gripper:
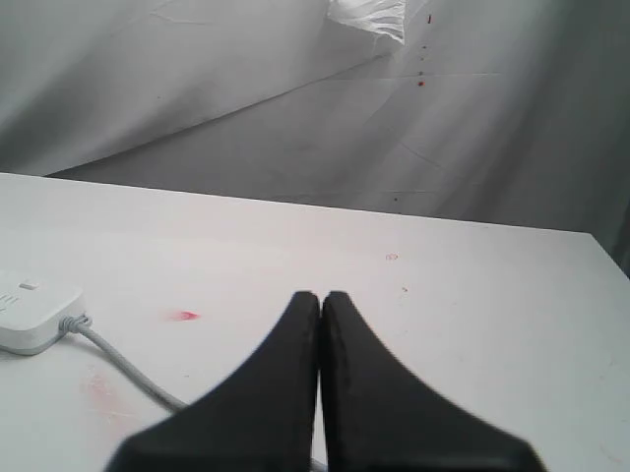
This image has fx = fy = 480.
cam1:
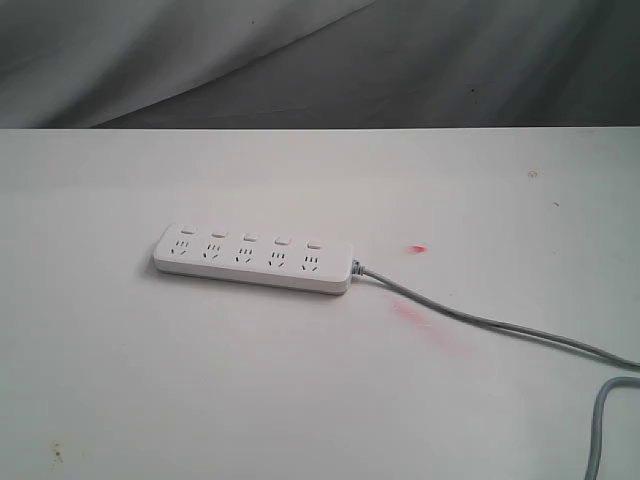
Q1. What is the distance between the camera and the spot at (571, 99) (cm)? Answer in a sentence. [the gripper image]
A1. The spot at (571, 99) is at a depth of 87.4 cm.

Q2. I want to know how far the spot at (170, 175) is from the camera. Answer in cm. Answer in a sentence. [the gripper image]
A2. The spot at (170, 175) has a depth from the camera of 103.0 cm.

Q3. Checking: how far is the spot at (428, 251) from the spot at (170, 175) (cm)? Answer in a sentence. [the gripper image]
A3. From the spot at (428, 251) to the spot at (170, 175) it is 63.8 cm.

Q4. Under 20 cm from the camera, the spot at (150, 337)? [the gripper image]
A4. no

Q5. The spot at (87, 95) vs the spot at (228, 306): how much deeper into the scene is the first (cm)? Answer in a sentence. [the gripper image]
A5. The offset in depth of the spot at (87, 95) relative to the spot at (228, 306) is 48.9 cm.

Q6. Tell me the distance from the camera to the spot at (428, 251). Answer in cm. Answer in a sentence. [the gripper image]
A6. In camera coordinates, the spot at (428, 251) has a depth of 59.0 cm.

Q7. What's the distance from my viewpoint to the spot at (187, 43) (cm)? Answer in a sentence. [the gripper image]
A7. From the lens, the spot at (187, 43) is about 90.4 cm away.

